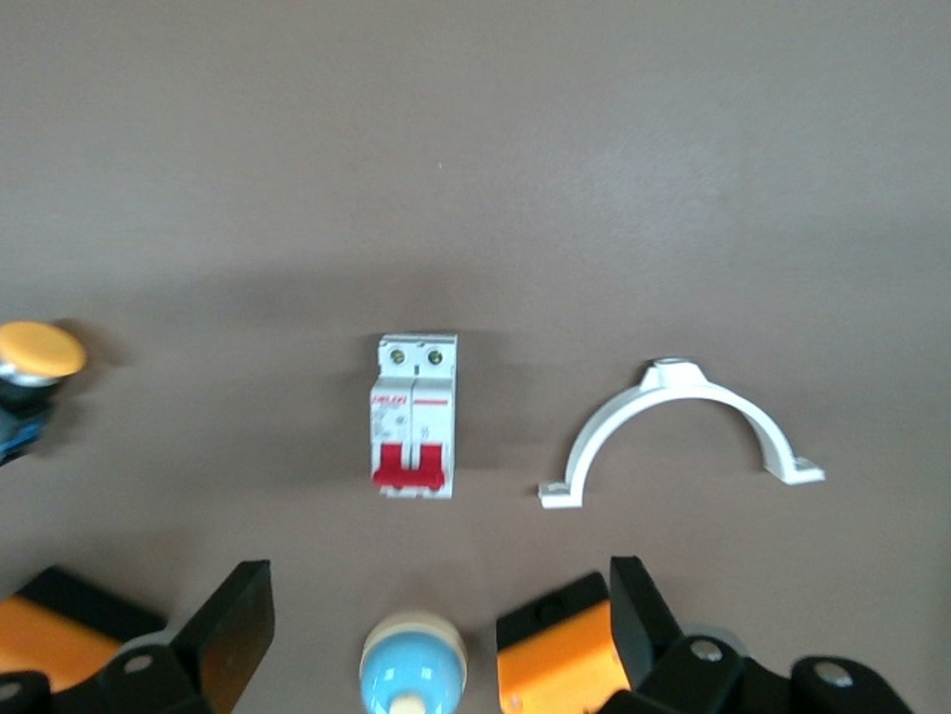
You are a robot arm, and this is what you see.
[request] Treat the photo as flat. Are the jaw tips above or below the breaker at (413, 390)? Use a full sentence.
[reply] In the photo, the jaw tips are below the breaker at (413, 390).
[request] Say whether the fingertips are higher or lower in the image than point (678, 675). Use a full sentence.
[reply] In the image, the fingertips appear higher than point (678, 675).
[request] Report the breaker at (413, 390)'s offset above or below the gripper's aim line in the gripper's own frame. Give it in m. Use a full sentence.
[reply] The up/down move of the end effector in its own frame that lines it up with the breaker at (413, 390) is 0.035 m up.
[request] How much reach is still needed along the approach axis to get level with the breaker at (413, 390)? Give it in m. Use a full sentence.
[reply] Along the gripper's pointing direction, the breaker at (413, 390) lies ahead of the fingertips by 0.100 m.
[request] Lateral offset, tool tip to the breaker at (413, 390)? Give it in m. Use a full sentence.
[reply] Measured sideways from the fingers, the position of the breaker at (413, 390) is 0.018 m to the left.
